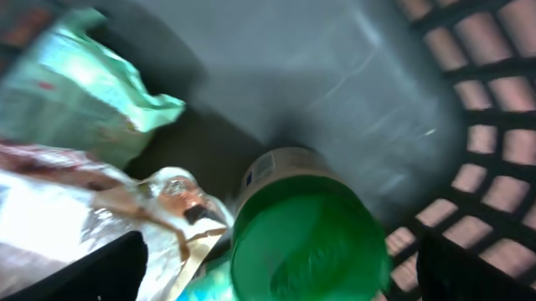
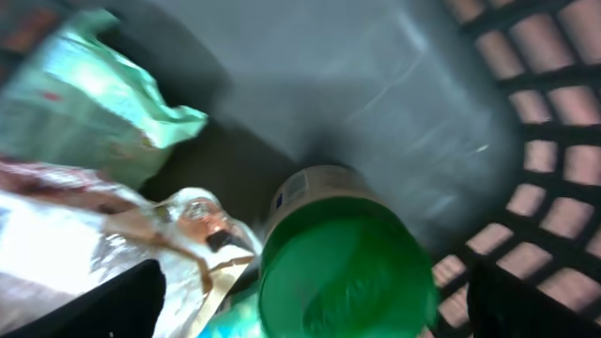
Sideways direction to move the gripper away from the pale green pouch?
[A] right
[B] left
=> A
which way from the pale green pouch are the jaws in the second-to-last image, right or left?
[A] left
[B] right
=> B
